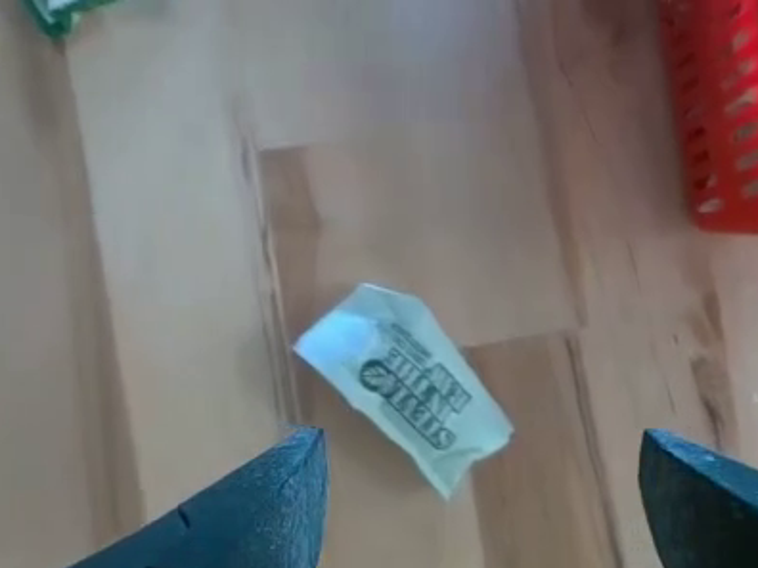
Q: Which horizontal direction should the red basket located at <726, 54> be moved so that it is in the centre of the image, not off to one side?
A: Left
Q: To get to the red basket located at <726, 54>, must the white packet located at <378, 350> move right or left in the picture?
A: Right
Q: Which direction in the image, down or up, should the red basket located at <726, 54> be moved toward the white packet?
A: Down
